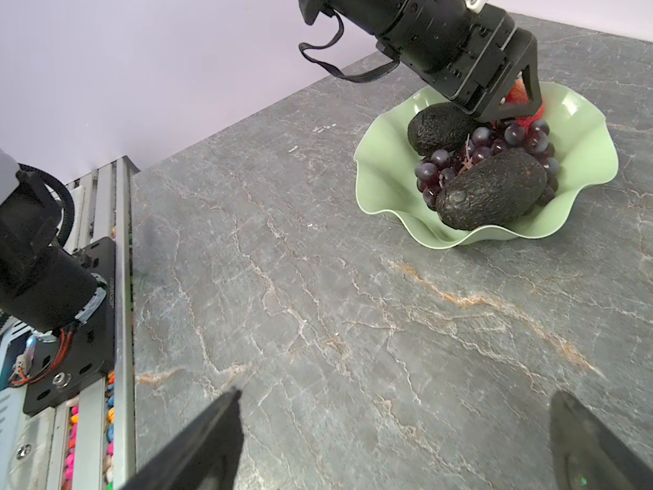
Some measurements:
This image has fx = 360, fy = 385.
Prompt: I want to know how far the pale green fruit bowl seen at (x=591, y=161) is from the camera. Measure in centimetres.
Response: 25.1

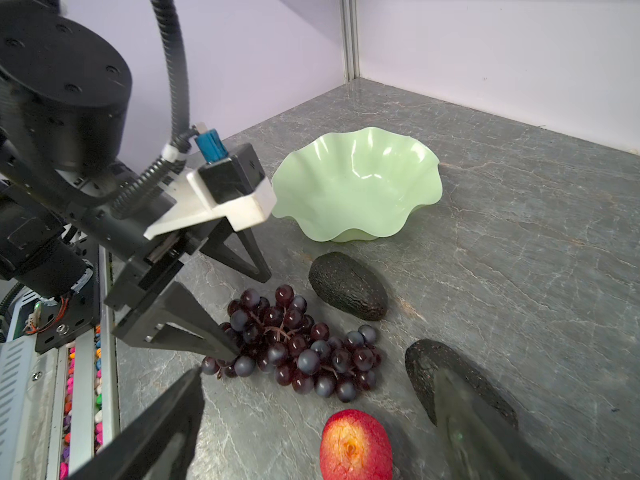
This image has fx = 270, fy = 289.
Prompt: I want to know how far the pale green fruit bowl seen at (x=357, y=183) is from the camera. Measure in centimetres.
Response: 43.4

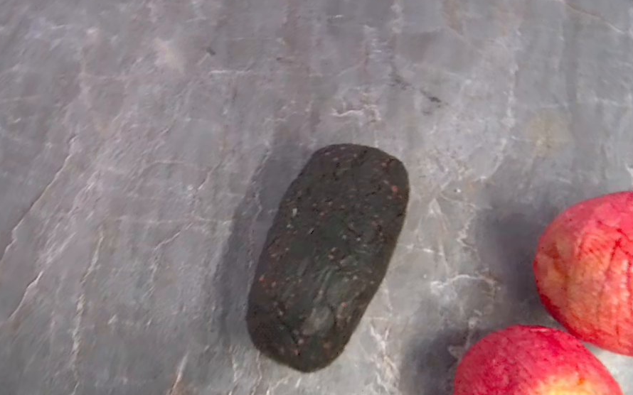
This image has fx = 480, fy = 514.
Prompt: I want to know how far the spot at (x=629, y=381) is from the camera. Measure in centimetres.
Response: 21.2

